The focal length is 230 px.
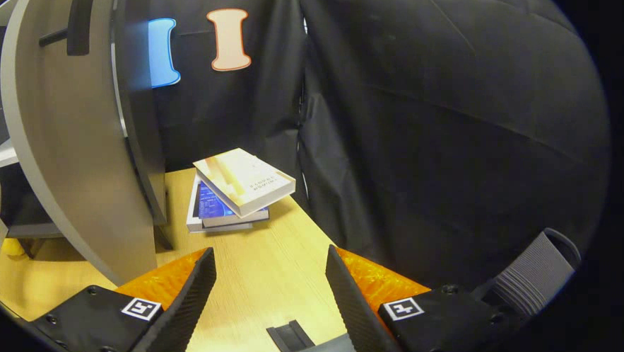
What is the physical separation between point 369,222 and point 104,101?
0.887m

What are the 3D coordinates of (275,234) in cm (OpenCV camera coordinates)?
(-8.4, 16.1, 52.0)

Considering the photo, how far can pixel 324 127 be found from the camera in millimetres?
880

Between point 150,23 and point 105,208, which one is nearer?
point 105,208

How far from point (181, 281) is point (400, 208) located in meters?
0.718

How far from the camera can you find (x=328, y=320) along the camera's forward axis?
1.123 ft

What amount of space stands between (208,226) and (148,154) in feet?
0.780

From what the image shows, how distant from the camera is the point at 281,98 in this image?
855 millimetres

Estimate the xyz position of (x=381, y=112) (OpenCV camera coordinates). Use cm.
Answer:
(22.1, -21.5, 64.9)

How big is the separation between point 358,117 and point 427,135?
0.844 feet

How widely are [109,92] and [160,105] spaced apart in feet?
1.596

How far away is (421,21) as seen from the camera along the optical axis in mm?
402

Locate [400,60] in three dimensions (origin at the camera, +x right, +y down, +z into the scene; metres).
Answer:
(0.264, -0.350, 0.518)

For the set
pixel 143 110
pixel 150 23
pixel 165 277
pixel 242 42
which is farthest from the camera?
pixel 242 42

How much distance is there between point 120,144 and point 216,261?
0.339m

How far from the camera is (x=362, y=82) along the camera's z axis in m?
0.659

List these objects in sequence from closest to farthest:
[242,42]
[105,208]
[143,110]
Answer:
[105,208], [143,110], [242,42]

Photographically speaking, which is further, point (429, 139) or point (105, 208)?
point (429, 139)

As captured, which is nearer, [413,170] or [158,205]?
[158,205]

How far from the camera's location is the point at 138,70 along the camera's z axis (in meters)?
0.293

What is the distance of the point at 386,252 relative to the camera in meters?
0.800

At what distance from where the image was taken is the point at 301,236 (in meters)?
0.523

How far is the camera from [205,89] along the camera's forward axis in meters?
0.675
